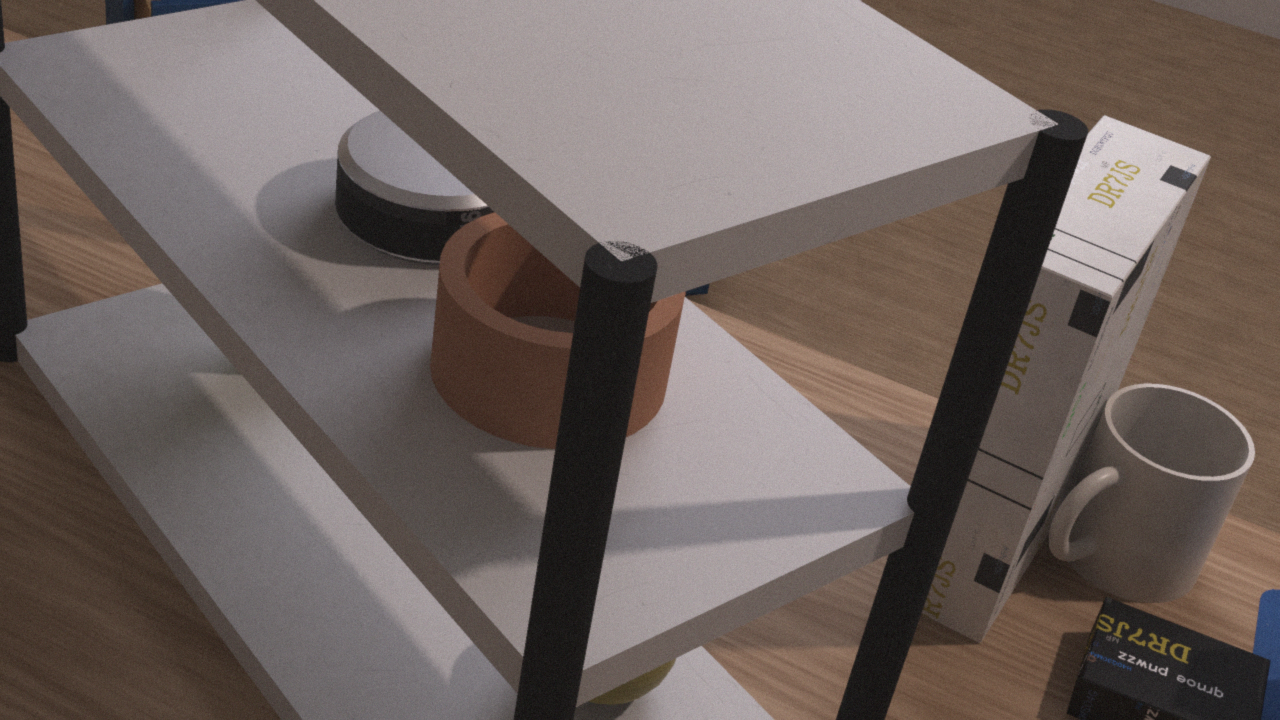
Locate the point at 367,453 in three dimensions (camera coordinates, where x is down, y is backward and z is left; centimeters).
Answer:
(3.4, -63.3, 10.0)

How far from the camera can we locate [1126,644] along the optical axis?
33.17 inches

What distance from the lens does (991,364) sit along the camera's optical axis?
23.82 inches

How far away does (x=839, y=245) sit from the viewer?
289.6 centimetres

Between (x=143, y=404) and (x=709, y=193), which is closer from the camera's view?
(x=709, y=193)

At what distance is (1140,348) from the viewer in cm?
278.1

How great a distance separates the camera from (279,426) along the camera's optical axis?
0.892 m

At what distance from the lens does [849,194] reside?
0.506 m

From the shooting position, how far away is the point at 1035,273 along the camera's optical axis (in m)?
0.585

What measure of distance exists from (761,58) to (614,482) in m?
0.158

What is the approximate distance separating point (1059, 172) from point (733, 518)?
174mm

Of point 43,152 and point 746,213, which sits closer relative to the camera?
point 746,213

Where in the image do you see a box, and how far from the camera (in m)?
(1163,672), 0.831 m

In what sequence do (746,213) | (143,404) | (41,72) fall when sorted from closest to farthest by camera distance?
(746,213) → (41,72) → (143,404)

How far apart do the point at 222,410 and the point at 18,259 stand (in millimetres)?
132

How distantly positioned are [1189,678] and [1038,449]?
0.144m

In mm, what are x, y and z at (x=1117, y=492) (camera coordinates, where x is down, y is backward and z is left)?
(68, -882, -245)

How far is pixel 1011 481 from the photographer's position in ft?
2.654
